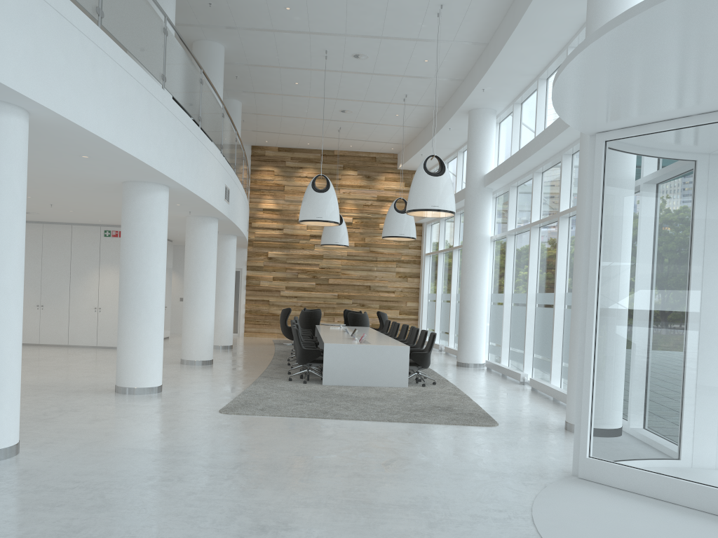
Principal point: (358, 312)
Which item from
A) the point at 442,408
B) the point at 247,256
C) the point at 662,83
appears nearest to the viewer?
the point at 662,83

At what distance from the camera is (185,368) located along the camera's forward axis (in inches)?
484

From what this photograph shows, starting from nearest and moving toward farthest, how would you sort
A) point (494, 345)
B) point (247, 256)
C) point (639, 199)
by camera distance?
point (639, 199)
point (494, 345)
point (247, 256)

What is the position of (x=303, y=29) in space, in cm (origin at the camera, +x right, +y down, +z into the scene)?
(-108, -548, 1206)

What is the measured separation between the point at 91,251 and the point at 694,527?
14601 millimetres

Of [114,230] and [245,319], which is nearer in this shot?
[114,230]

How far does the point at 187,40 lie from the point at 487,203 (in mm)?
7504

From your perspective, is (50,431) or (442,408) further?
(442,408)

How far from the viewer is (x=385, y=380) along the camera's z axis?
35.6 feet

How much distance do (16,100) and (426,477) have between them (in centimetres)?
478

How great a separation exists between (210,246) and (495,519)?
9.82 m

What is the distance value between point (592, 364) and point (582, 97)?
2319mm

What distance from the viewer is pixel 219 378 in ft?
36.5

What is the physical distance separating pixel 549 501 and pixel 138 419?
481 cm

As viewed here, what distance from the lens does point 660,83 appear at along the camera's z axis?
430 cm

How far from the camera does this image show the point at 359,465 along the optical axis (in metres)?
5.77

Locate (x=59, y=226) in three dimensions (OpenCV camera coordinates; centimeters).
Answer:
(-743, -212, 1544)

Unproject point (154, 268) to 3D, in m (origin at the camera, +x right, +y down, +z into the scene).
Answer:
(-3.00, -0.64, 9.12)

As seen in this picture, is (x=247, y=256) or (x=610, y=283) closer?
(x=610, y=283)

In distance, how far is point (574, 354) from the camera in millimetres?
7720

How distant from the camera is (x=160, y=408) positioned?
808cm

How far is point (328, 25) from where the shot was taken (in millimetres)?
11822

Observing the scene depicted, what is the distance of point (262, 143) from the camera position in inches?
843
